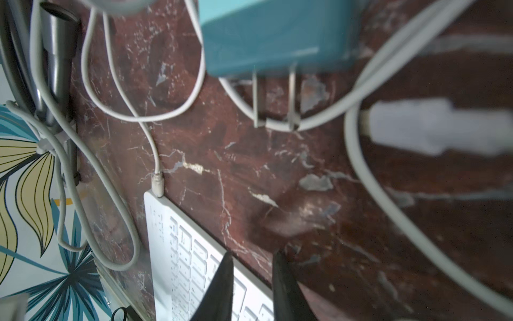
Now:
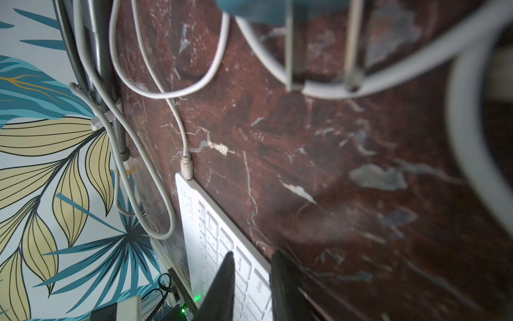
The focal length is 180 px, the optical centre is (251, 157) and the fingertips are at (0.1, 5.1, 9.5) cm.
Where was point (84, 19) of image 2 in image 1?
[44, 42]
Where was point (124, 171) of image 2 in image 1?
[77, 195]
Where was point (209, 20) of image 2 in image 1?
[188, 64]
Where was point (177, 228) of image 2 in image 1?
[141, 255]
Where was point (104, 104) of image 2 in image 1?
[56, 125]
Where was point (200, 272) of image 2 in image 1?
[169, 296]
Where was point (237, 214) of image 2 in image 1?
[212, 226]
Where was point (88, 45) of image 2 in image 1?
[43, 66]
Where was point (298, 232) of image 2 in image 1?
[266, 233]
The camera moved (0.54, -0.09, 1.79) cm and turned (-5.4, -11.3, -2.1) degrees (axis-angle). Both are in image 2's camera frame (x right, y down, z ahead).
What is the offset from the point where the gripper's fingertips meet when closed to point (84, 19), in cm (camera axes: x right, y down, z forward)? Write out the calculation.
In image 1: (44, 42)
Lens distortion: small
Corrected for the turn = (44, 42) rotated by (5.4, 11.3, 2.1) degrees = (107, 34)
Disparity in x = 107 − 84 = 23 px
Pixels from centre = 107 − 251 = -144 px
Depth = (focal length × move right − pixels from centre × move ahead) ÷ disparity = (180 × 0.54 − (-144) × 1.79) ÷ 23 = (97.2 − (-257.76)) ÷ 23 = 354.96 ÷ 23 = 15.4 cm
Right of the camera ≈ -14.3 cm
Down from the camera ≈ -11.0 cm
Offset = (right, down, depth) − fingertips = (-14.3, -11.0, 15.4) − (0.1, 5.1, 9.5) = (-14.4, -16.1, 5.9) cm
Would the fingertips close on that exact spot? no
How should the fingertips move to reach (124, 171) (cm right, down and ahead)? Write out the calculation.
In image 1: (77, 195)
Lens distortion: small
Corrected for the turn = (77, 195) rotated by (5.4, 11.3, 2.1) degrees = (136, 169)
Disparity in x = 136 − 124 = 12 px
Pixels from centre = 136 − 251 = -115 px
Depth = (focal length × move right − pixels from centre × move ahead) ÷ disparity = (180 × 0.54 − (-115) × 1.79) ÷ 12 = (97.2 − (-205.85)) ÷ 12 = 303.05 ÷ 12 = 25.3 cm
Right of the camera ≈ -18.0 cm
Down from the camera ≈ 1.8 cm
Offset = (right, down, depth) − fingertips = (-18.0, 1.8, 25.3) − (0.1, 5.1, 9.5) = (-18.1, -3.3, 15.8) cm
Would the fingertips close on that exact spot? no
